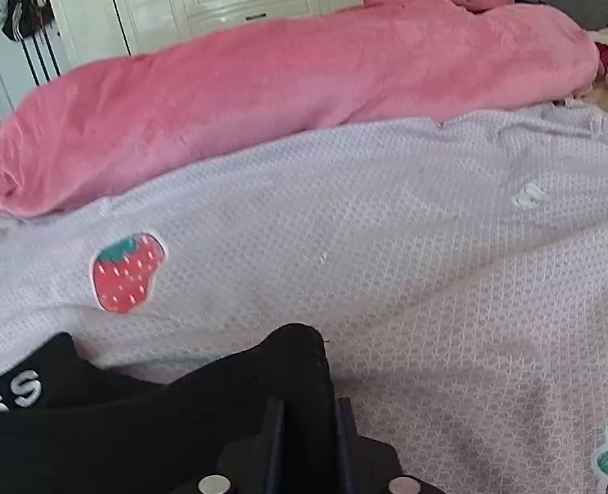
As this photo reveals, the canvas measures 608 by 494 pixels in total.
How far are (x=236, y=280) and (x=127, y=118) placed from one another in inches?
8.46

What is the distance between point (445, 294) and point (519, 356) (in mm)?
43

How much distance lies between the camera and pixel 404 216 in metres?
0.233

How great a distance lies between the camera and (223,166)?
0.324 metres

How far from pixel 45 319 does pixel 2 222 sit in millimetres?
265

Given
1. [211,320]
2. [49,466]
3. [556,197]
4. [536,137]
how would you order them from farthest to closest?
[536,137]
[556,197]
[211,320]
[49,466]

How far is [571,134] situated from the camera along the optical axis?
1.020 feet

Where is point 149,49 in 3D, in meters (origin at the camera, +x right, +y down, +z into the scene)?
(-0.951, -1.279, 2.130)

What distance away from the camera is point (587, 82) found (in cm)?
39.6

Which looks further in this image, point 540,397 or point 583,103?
point 583,103

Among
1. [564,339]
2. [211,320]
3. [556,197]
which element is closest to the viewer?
[564,339]

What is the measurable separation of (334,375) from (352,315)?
34 mm

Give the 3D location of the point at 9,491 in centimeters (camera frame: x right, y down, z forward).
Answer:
(-13.3, 10.0, 11.2)

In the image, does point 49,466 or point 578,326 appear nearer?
point 49,466

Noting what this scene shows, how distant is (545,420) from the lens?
0.390ft

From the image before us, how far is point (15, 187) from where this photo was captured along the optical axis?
0.413 meters

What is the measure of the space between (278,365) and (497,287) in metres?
0.107

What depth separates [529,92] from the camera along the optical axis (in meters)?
0.361

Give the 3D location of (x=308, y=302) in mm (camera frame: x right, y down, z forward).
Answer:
(2, 27, 191)

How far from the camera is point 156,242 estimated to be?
0.258 meters

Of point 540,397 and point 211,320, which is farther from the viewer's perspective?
point 211,320

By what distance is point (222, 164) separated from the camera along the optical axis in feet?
1.070

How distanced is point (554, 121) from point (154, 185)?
39.4 centimetres
